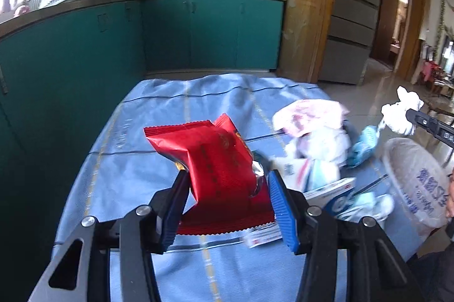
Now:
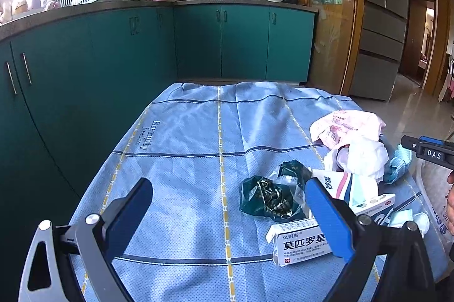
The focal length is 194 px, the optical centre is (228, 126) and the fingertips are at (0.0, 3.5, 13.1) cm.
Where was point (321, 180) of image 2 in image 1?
[282, 169]
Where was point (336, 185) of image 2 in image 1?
[298, 171]
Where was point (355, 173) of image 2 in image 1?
[317, 158]
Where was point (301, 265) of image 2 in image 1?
[270, 245]
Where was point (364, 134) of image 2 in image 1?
[327, 122]
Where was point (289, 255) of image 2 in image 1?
[257, 237]
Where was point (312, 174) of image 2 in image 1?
[273, 163]
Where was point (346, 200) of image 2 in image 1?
[306, 185]
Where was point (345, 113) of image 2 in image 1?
[308, 102]
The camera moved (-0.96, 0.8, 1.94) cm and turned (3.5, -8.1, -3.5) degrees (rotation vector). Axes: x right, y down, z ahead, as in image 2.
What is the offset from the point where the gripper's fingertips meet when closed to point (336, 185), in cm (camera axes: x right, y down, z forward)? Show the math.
Same point in image 1: (298, 171)
Lens distortion: too large to triangulate
Depth ≈ 18.2 cm
Right of the camera ≈ 12.0 cm
Down from the camera ≈ 6.6 cm
From the fingertips = (right, down, depth) − fingertips = (12.0, 6.6, 18.2) − (0.0, 3.5, 13.1) = (12.0, 3.1, 5.1) cm
Between the fingers? no
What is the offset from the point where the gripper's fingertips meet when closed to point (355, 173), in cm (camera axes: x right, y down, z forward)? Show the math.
Same point in image 1: (317, 158)
Lens distortion: too large to triangulate
Depth ≈ 19.7 cm
Right of the camera ≈ 15.8 cm
Down from the camera ≈ 5.8 cm
From the fingertips = (right, down, depth) − fingertips = (15.8, 5.8, 19.7) − (0.0, 3.5, 13.1) = (15.8, 2.3, 6.6) cm
Between the fingers? no
